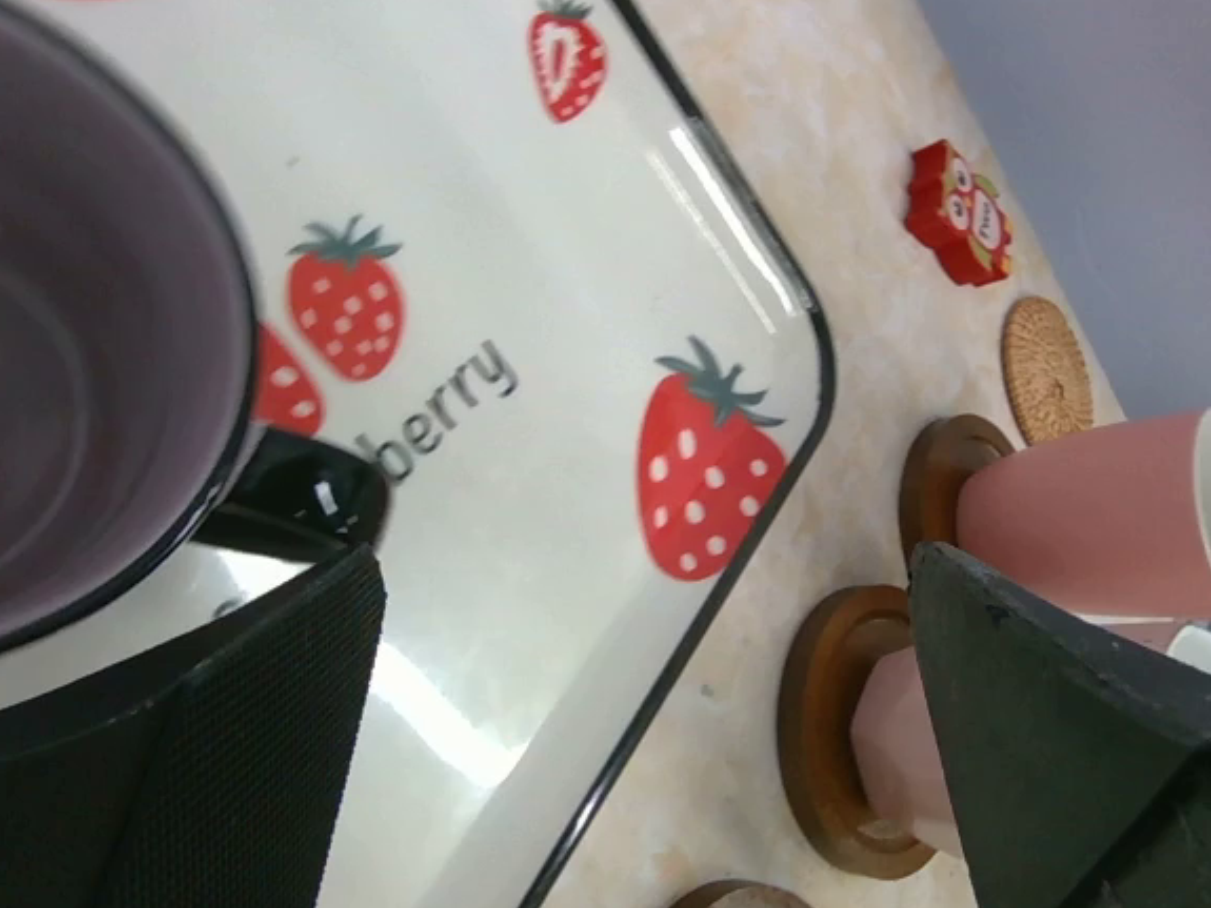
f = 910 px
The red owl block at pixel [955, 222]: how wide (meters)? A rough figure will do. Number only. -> 0.07
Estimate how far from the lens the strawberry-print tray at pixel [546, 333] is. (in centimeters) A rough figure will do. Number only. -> 28
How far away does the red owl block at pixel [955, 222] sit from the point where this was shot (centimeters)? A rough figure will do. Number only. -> 44
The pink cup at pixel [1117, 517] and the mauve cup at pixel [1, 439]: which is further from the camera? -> pink cup
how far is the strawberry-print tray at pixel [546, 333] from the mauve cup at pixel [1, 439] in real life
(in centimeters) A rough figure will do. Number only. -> 14
